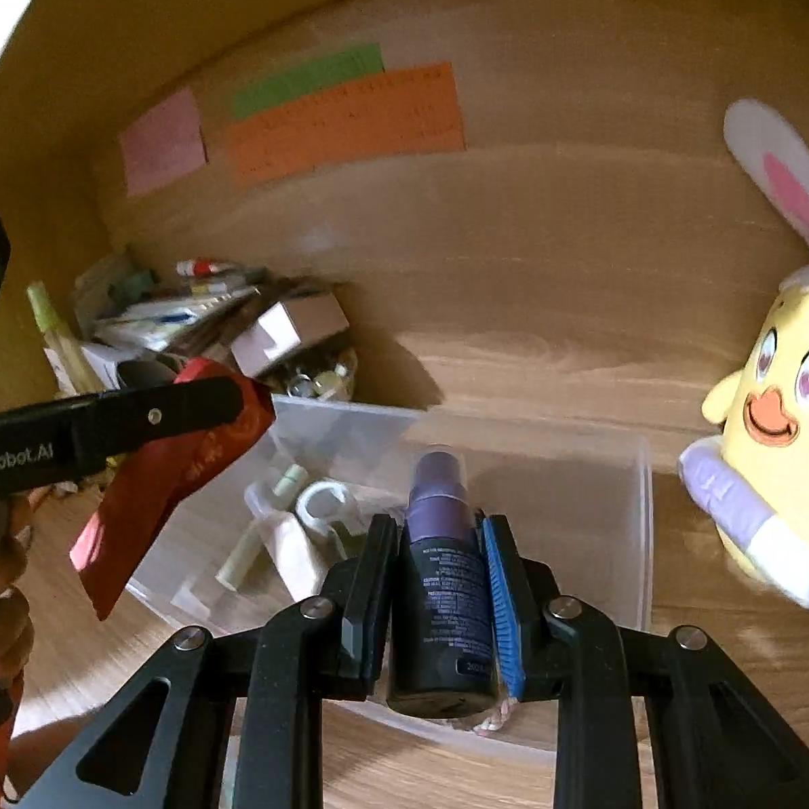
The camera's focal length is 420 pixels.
Can you tell how far the dark purple bottle is from the camera? -> 4 inches.
Does the dark purple bottle fit in 0.3 inches of space side to side? -> No.
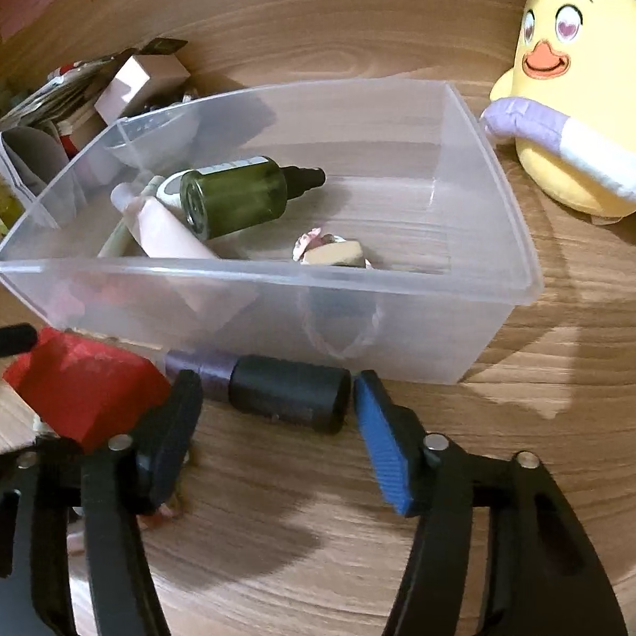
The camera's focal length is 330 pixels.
Can you tell how far the pink tube is from the camera? -> 8 inches.
Does the green bottle at (239, 199) fit in 0.8 inches of space side to side? -> No.
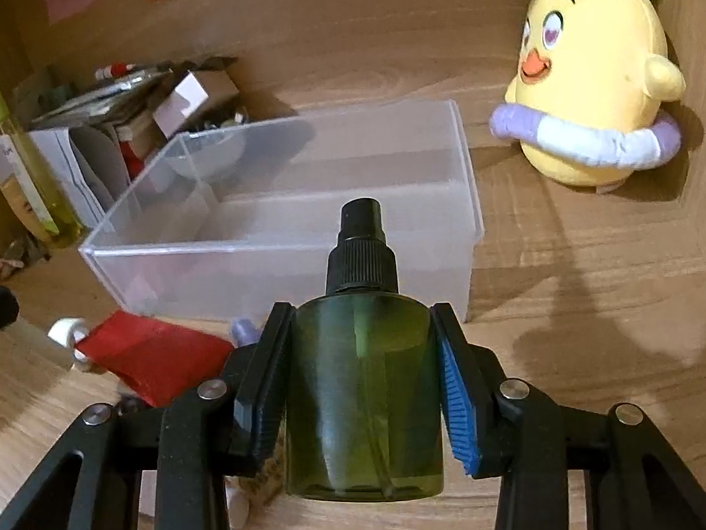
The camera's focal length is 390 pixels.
Can you tell how far the dark green spray bottle is from the camera? -> 3 inches.
Does the dark green spray bottle fit in 0.7 inches of space side to side? -> No.
